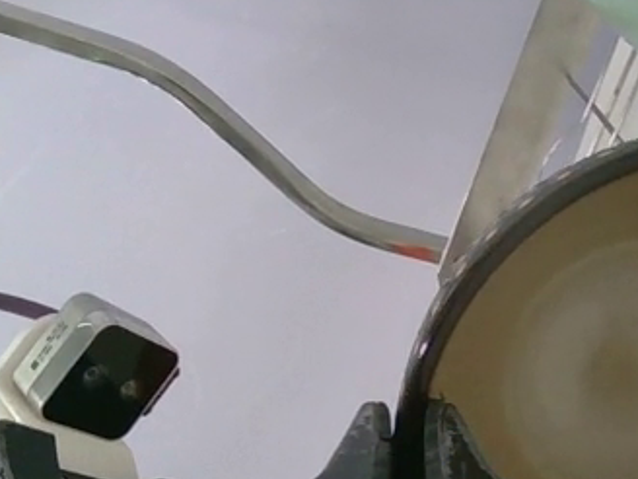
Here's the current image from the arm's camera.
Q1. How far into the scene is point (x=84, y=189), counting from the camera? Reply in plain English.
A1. The photo places point (x=84, y=189) at a depth of 55.7 centimetres.

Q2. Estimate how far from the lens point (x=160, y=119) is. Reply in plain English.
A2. From where the picture was taken, point (x=160, y=119) is about 54.7 centimetres away.

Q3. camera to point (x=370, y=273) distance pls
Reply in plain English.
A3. Point (x=370, y=273) sits 58.0 centimetres from the camera.

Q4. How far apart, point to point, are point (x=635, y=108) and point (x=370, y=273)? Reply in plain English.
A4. Measured in 3D, the distance from point (x=635, y=108) to point (x=370, y=273) is 24.3 centimetres.

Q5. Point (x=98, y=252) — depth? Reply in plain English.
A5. The photo places point (x=98, y=252) at a depth of 56.7 centimetres.

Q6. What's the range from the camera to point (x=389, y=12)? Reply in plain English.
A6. From the lens, point (x=389, y=12) is about 53.4 centimetres away.

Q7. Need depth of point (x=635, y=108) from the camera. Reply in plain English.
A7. The range from the camera to point (x=635, y=108) is 38.1 centimetres.

